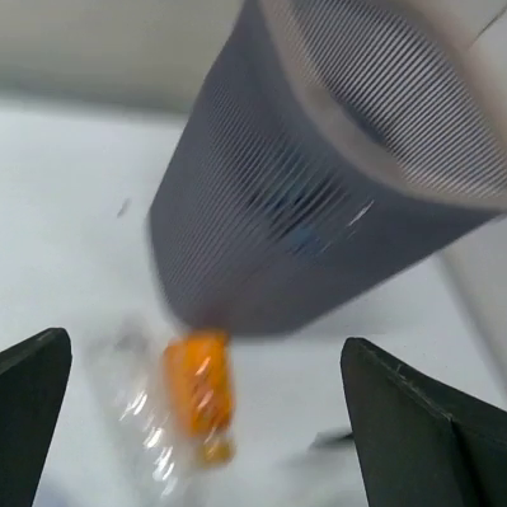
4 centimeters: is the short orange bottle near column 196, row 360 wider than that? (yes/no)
yes

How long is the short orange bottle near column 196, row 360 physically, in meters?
around 0.121 meters

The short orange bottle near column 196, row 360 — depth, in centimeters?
around 46.1 centimeters

